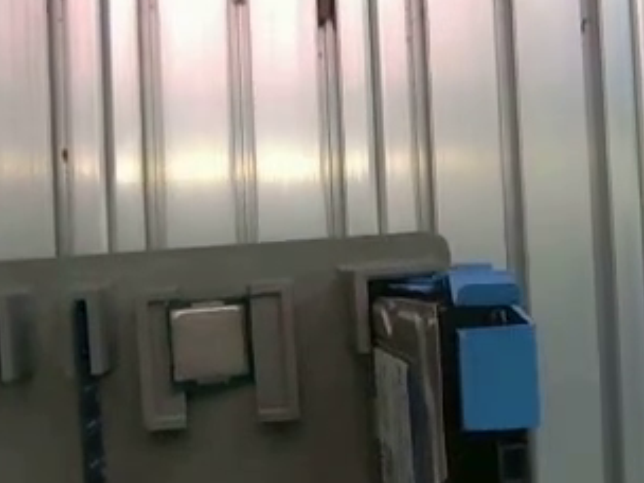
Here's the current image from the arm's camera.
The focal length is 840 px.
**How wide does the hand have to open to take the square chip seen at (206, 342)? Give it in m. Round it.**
0.03 m wide.

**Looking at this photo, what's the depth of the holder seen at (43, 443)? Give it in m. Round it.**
The holder seen at (43, 443) sits about 0.36 m away.

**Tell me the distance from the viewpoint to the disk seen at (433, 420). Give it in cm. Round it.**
Around 22 cm.

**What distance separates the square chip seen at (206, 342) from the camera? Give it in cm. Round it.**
Somewhere near 35 cm.

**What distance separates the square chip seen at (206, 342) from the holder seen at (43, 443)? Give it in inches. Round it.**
Straight line: 3 in.

